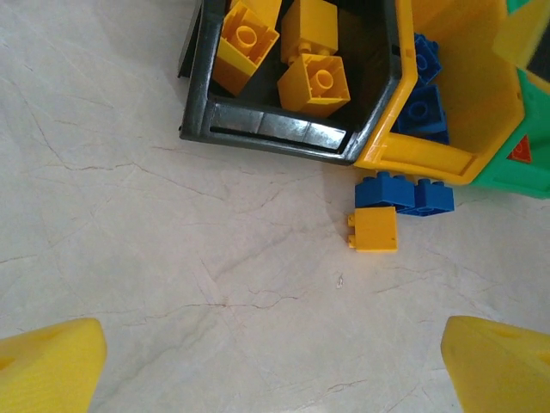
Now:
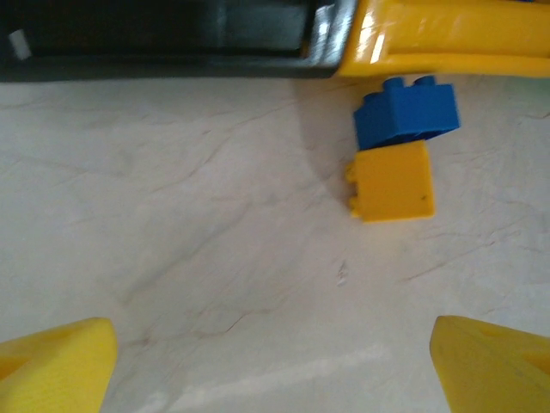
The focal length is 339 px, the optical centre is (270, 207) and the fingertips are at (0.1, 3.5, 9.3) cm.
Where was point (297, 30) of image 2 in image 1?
[339, 140]
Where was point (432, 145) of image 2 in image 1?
[396, 212]
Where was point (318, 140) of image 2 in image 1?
[333, 198]
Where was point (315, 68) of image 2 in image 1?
[344, 160]
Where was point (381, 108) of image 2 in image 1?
[373, 185]
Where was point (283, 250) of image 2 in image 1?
[307, 261]
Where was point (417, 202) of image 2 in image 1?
[389, 241]
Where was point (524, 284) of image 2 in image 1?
[443, 307]
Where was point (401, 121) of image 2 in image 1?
[385, 194]
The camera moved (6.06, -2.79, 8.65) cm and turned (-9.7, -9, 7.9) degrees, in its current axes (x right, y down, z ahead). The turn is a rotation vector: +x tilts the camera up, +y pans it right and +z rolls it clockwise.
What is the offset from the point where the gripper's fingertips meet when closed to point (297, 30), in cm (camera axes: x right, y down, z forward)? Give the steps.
Match in image 1: (339, 140)
Lens distortion: small
With the camera's turn undone = (339, 140) rotated by (9.7, 9, -7.9) degrees = (387, 59)
Parallax in x = 387 - 297 = 90 px
Pixels from centre = 387 - 270 = 117 px
Depth = (focal length * move right - pixels from centre * move ahead) / parallax = (339 * 6.06 - 117 * 8.65) / 90 = (2054.34 - 1012.05) / 90 = 1042.29 / 90 = 11.6 cm
Right of the camera = (x - centre x) * depth / focal length = (297 - 270) * 11.6 / 339 = 0.9 cm
Down from the camera = (y - centre y) * depth / focal length = (30 - 207) * 11.6 / 339 = -6.1 cm
Offset = (right, down, depth) - fingertips = (0.9, -6.1, 11.6) - (0.1, 3.5, 9.3) = (0.8, -9.6, 2.3) cm
If I closed now, would that point be between the fingertips? no
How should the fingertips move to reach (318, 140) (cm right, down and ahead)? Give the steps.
Match in image 1: (333, 198)
Lens distortion: small
With the camera's turn undone = (333, 198) rotated by (9.7, 9, -7.9) degrees = (386, 125)
Parallax in x = 386 - 318 = 68 px
Pixels from centre = 386 - 270 = 116 px
Depth = (focal length * move right - pixels from centre * move ahead) / parallax = (339 * 6.06 - 116 * 8.65) / 68 = (2054.34 - 1003.4) / 68 = 1050.94 / 68 = 15.5 cm
Right of the camera = (x - centre x) * depth / focal length = (318 - 270) * 15.5 / 339 = 2.2 cm
Down from the camera = (y - centre y) * depth / focal length = (140 - 207) * 15.5 / 339 = -3.1 cm
Offset = (right, down, depth) - fingertips = (2.2, -3.1, 15.5) - (0.1, 3.5, 9.3) = (2.1, -6.6, 6.2) cm
If I closed now, would that point be between the fingertips? no
